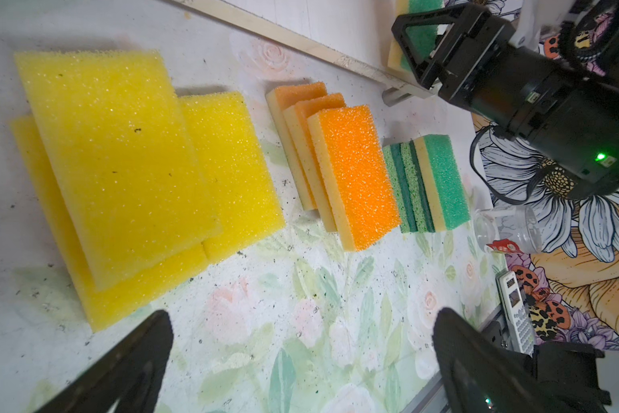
<question>In the photo, do the fingertips sit to the right or to the left of the orange sponge at (342, 128)?</question>
<answer>left</answer>
<question>Can you say whether moving the gripper left would take it away from the green sponge at (449, 207)? Reply YES or NO.</question>
<answer>YES.</answer>
<question>Starting at the orange sponge at (342, 128) in the picture, would you move down or up to reach the green sponge at (449, 207)?</question>
<answer>down</answer>
